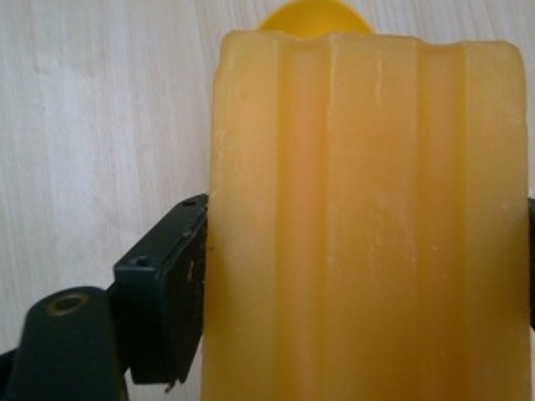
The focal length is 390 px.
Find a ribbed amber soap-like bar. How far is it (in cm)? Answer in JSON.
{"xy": [367, 281], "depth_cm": 7.7}
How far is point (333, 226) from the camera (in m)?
0.077
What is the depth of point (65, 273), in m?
0.188
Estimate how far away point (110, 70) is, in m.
0.206
